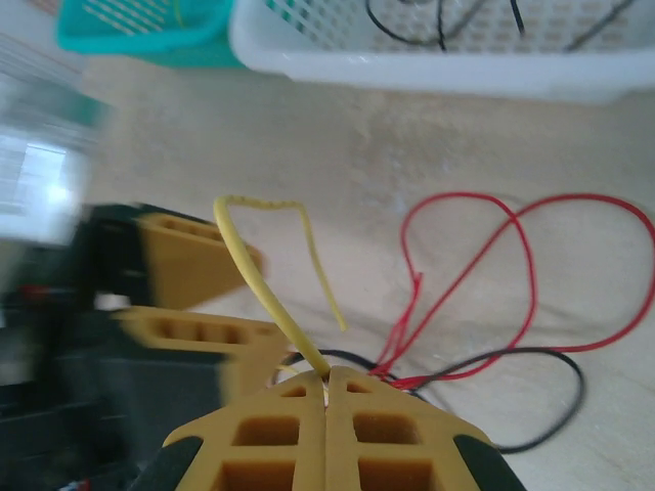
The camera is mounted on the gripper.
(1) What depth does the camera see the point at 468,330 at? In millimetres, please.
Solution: Approximately 263 mm.
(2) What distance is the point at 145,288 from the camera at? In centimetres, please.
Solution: Approximately 20.2 cm.
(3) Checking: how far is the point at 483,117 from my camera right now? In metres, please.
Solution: Approximately 0.278 m.
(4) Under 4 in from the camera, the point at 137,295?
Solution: No.
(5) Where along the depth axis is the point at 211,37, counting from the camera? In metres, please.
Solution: Approximately 0.281 m.
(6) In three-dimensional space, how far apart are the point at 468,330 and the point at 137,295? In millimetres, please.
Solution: Approximately 200 mm.
